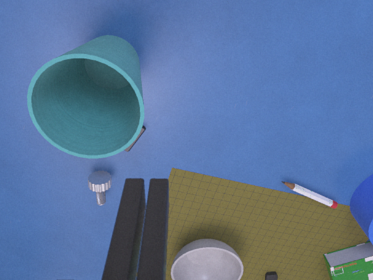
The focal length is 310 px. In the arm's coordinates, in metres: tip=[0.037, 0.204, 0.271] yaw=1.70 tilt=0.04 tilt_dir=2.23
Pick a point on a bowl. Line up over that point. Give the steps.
Bowl: at (207, 261)
Where the gripper would land: (161, 49)
Gap right in the image ~ 0.063 m
Gap up in the image ~ -0.330 m
Image right, in the arm's axes = (cos(yaw), sin(yaw)) = (cos(1.70), sin(1.70)) = (-0.129, 0.992)
Image up, in the arm's axes = (-sin(yaw), cos(yaw)) = (-0.992, -0.129)
Move = gap right * image right + gap up * image up = 0.063 * (-0.129, 0.992) + (-0.330) * (-0.992, -0.129) = (0.319, 0.105) m
Target = tip + move = (0.037, 0.204) + (0.319, 0.105) = (0.356, 0.309) m
Length of the move = sqrt(0.319**2 + 0.105**2) = 0.336 m
Lined up to begin with (within 0.02 m)? 0.336 >= 0.02, so no
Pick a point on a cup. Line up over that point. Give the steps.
Cup: at (89, 98)
Where the gripper would land: (161, 49)
Gap right in the image ~ -0.072 m
Gap up in the image ~ -0.040 m
Image right, in the arm's axes = (cos(yaw), sin(yaw)) = (cos(1.70), sin(1.70)) = (-0.129, 0.992)
Image up, in the arm's axes = (-sin(yaw), cos(yaw)) = (-0.992, -0.129)
Move = gap right * image right + gap up * image up = -0.072 * (-0.129, 0.992) + (-0.040) * (-0.992, -0.129) = (0.049, -0.066) m
Target = tip + move = (0.037, 0.204) + (0.049, -0.066) = (0.086, 0.138) m
Length of the move = sqrt(0.049**2 + (-0.066)**2) = 0.082 m
Lined up to begin with (within 0.02 m)? 0.082 >= 0.02, so no
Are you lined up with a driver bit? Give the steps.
Driver bit: at (132, 145)
Where the gripper would land: (161, 49)
Gap right in the image ~ -0.037 m
Gap up in the image ~ -0.113 m
Image right, in the arm's axes = (cos(yaw), sin(yaw)) = (cos(1.70), sin(1.70)) = (-0.129, 0.992)
Image up, in the arm's axes = (-sin(yaw), cos(yaw)) = (-0.992, -0.129)
Move = gap right * image right + gap up * image up = -0.037 * (-0.129, 0.992) + (-0.113) * (-0.992, -0.129) = (0.117, -0.022) m
Target = tip + move = (0.037, 0.204) + (0.117, -0.022) = (0.154, 0.182) m
Length of the move = sqrt(0.117**2 + (-0.022)**2) = 0.119 m
Lined up (within 0.02 m)? 0.119 >= 0.02, so no
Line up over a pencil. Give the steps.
Pencil: at (311, 194)
Where the gripper would land: (161, 49)
Gap right in the image ~ 0.196 m
Gap up in the image ~ -0.192 m
Image right, in the arm's axes = (cos(yaw), sin(yaw)) = (cos(1.70), sin(1.70)) = (-0.129, 0.992)
Image up, in the arm's axes = (-sin(yaw), cos(yaw)) = (-0.992, -0.129)
Move = gap right * image right + gap up * image up = 0.196 * (-0.129, 0.992) + (-0.192) * (-0.992, -0.129) = (0.165, 0.219) m
Target = tip + move = (0.037, 0.204) + (0.165, 0.219) = (0.202, 0.423) m
Length of the move = sqrt(0.165**2 + 0.219**2) = 0.274 m
Lined up to begin with (within 0.02 m)? 0.274 >= 0.02, so no
